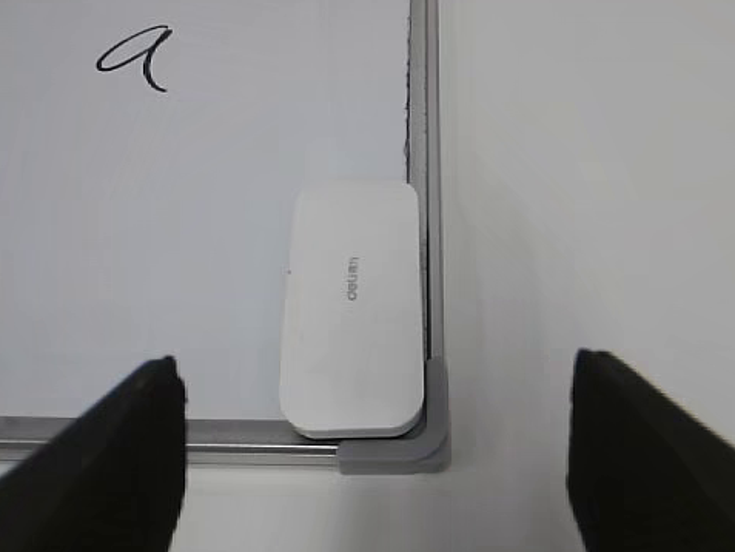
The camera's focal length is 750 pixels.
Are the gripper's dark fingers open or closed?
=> Open
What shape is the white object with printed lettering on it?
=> Rectangular with rounded corners
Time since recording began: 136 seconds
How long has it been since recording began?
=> 136 seconds
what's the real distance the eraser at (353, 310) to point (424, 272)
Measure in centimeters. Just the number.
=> 5.1
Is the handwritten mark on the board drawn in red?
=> No, the handwritten mark on the board is black.
